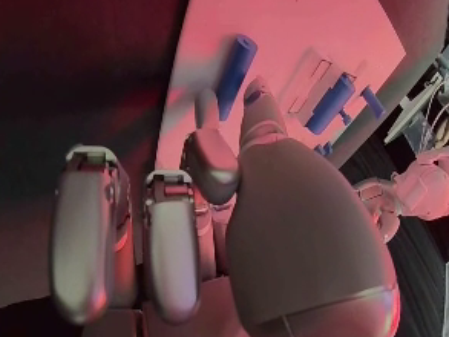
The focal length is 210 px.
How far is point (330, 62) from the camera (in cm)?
16.6
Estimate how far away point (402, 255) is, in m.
1.527
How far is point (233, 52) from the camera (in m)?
0.113
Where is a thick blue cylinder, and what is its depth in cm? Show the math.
Location: (330, 104)
Edge pixels: (311, 129), (350, 79)
Apparent size = sqrt((350 - 311)^2 + (129 - 79)^2) = 63 px
Actual size: about 5.9 cm
Distance from the camera = focal length * actual size / apparent size = 210 * 5.9 / 63 = 19.7 cm
